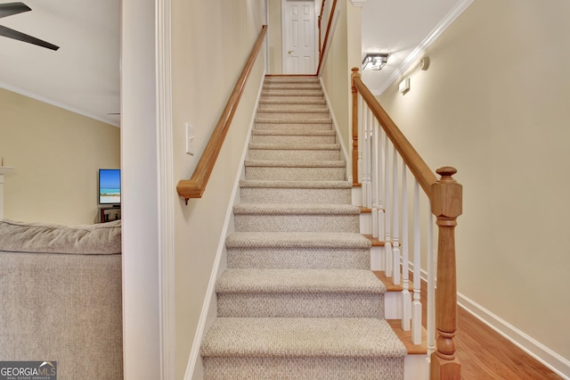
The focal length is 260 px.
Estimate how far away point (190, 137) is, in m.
1.071
